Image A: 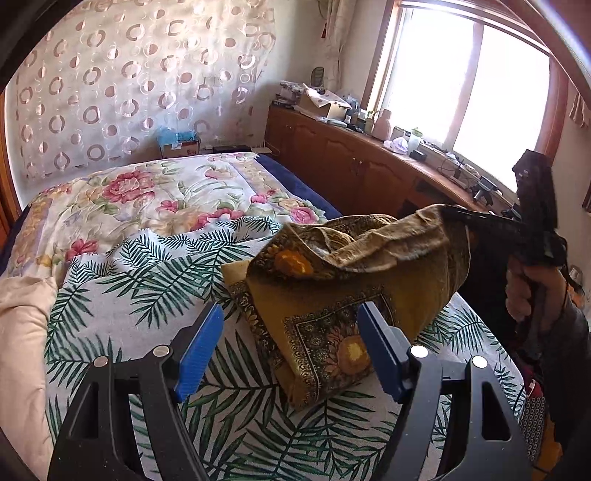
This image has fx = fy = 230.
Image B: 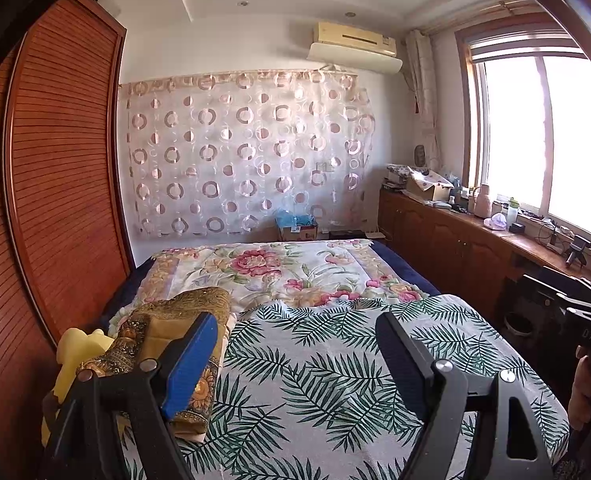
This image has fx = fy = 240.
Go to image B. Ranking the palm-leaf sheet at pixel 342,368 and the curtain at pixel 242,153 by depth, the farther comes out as the curtain.
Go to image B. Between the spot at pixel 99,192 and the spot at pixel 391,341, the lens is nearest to the spot at pixel 391,341.
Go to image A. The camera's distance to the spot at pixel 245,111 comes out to 167.4 centimetres.
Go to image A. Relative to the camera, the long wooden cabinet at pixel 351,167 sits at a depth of 135.1 centimetres.
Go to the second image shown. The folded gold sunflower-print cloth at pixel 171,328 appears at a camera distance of 30.5 centimetres.
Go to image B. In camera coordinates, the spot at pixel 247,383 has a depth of 30.0 centimetres.
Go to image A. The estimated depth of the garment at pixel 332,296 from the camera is 18.2 centimetres.
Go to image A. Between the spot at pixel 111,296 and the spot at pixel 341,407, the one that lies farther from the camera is the spot at pixel 111,296.
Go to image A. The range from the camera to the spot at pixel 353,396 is 16.5 centimetres.
